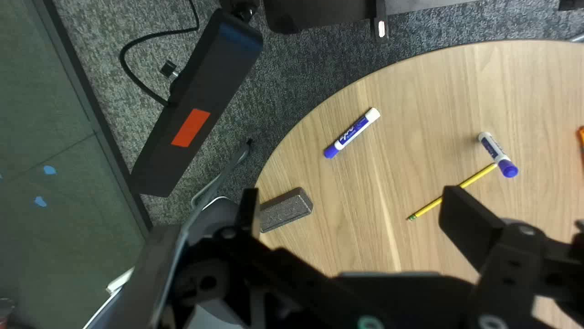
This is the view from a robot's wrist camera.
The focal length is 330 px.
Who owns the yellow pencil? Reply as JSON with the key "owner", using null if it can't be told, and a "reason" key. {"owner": null, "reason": "The photo doesn't show who owns the pencil."}
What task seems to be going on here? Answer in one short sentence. A robot or hand-held gripper seems to be about to pick up or sort stationery.
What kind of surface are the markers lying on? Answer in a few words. A round, light wooden table
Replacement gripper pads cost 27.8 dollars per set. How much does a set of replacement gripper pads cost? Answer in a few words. 27.8 dollars per set
Give an estimate of the distance between the duster at (288, 210) and the surface at (124, 222). [inches] Just the number. 52
